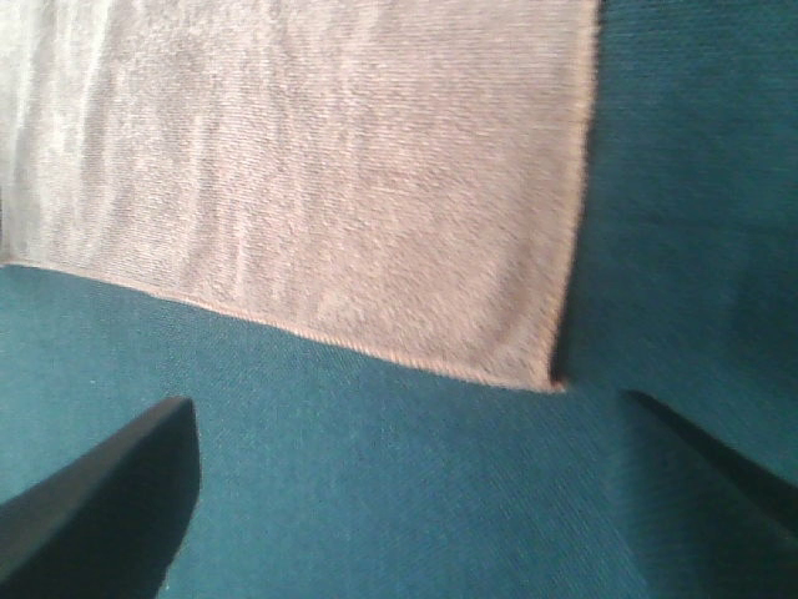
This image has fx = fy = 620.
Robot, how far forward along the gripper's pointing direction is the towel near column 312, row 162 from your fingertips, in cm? 11.0 centimetres
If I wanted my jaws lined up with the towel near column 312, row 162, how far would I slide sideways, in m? Left by 0.027 metres
